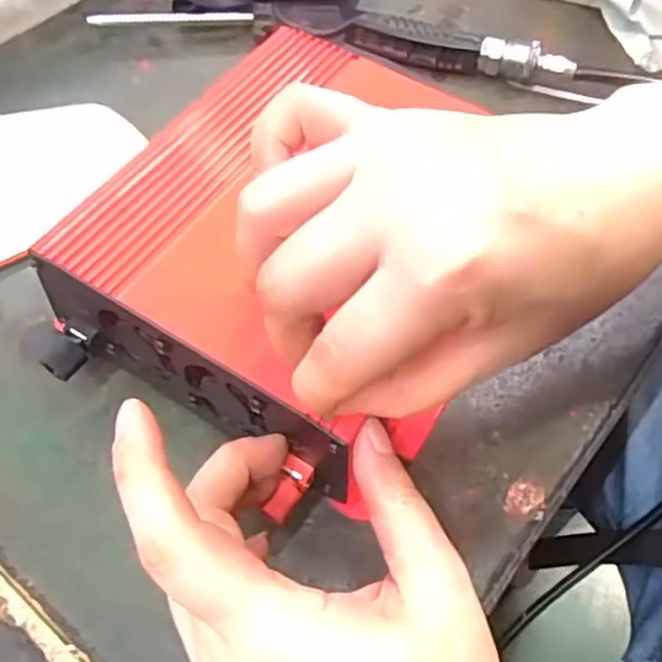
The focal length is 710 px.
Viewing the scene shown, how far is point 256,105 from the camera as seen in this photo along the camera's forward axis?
310 millimetres

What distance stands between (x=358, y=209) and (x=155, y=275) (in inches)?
4.21

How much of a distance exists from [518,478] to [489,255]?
0.155 metres

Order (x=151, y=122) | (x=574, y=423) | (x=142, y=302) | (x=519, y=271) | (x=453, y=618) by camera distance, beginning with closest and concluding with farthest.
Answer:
(x=519, y=271) < (x=453, y=618) < (x=142, y=302) < (x=574, y=423) < (x=151, y=122)

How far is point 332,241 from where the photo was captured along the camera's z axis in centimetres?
18.0

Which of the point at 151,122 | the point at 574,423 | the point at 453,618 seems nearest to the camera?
the point at 453,618

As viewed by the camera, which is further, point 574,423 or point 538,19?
point 538,19

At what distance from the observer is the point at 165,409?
300 millimetres

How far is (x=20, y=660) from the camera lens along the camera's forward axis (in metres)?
0.247

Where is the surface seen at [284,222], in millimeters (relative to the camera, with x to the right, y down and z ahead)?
(-13, -30, 192)

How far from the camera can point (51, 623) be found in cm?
25.6

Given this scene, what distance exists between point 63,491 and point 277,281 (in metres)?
0.152

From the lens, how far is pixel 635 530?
0.489 meters

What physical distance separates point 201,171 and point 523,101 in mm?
223

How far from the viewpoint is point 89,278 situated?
0.836 feet

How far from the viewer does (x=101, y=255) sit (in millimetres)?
261

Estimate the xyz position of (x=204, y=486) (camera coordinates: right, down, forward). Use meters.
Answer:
(-0.039, 0.049, 0.221)

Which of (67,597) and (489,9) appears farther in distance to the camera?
(489,9)

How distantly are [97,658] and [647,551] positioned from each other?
1.225 ft

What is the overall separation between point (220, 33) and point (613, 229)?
1.054ft

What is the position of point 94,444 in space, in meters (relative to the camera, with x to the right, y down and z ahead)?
(-0.098, 0.047, 0.293)

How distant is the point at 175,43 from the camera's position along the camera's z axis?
428 millimetres

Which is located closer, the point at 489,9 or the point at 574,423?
the point at 574,423
